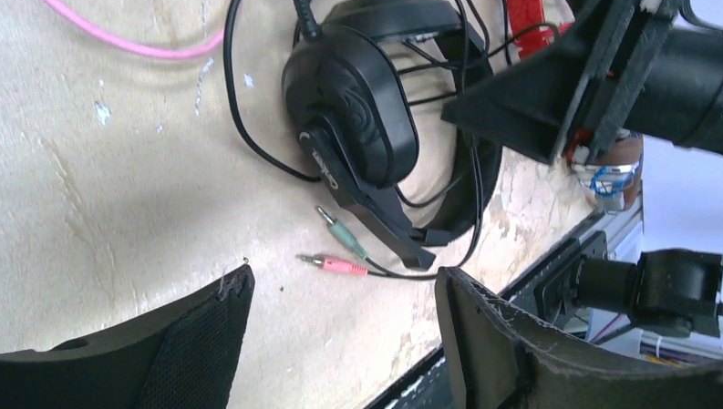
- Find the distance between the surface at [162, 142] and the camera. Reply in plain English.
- Around 18.8 centimetres.
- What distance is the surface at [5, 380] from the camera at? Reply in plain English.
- Maybe 4.9 centimetres.
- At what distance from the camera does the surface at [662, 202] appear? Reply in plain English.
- That's 64.7 centimetres.
